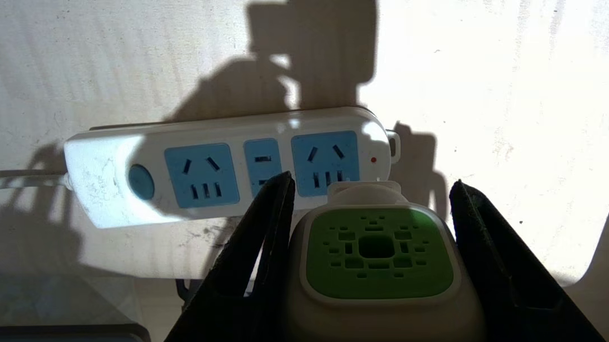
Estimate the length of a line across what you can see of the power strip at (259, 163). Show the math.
Actual span ≈ 20.3 cm
Endpoints: (69, 181), (399, 150)
Span in the image = √((399 − 69)² + (181 − 150)²) = 331 px
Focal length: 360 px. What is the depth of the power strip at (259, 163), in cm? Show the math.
Distance = focal length × actual span / span in the image = 360 × 20.3 / 331 = 22.1 cm
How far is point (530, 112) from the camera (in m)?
0.248
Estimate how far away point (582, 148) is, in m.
0.257
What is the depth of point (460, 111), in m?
0.245
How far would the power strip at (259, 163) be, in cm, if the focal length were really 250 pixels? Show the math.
Distance = focal length × actual span / span in the image = 250 × 20.3 / 331 = 15.3 cm
